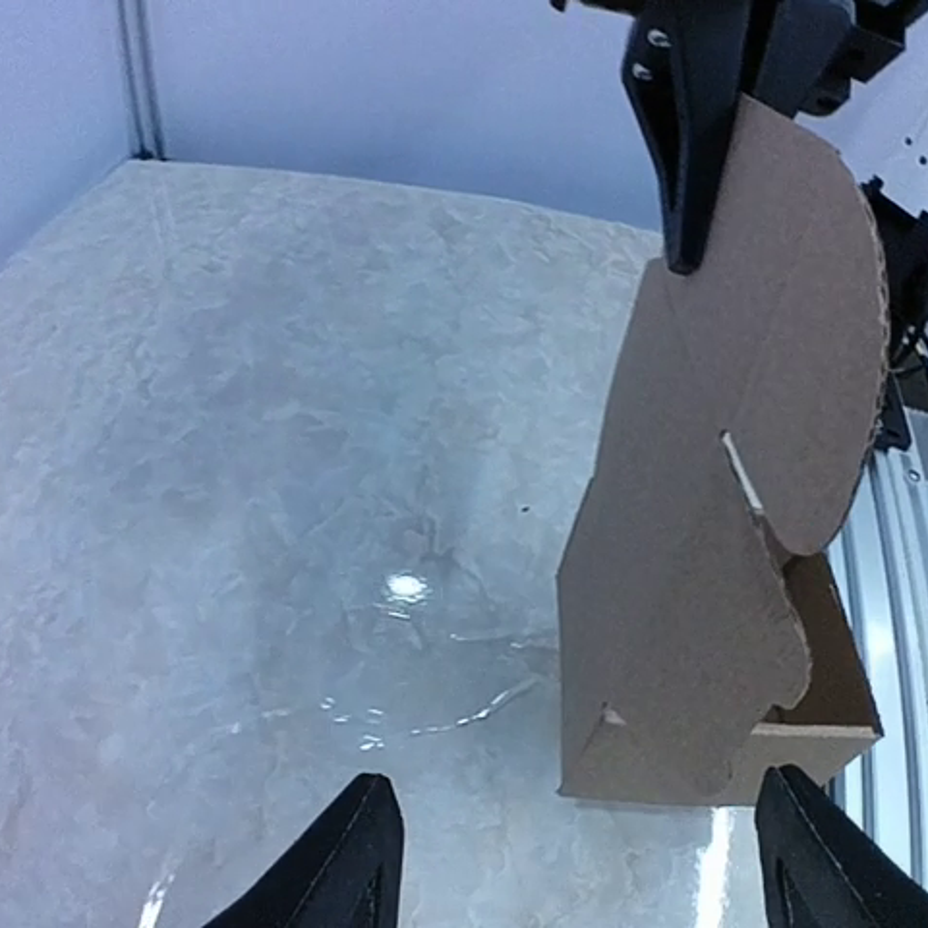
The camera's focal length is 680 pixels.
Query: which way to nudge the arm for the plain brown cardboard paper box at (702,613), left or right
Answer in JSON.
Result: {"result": "right"}
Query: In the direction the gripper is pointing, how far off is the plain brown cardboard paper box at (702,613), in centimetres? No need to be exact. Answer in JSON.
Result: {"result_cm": 5}
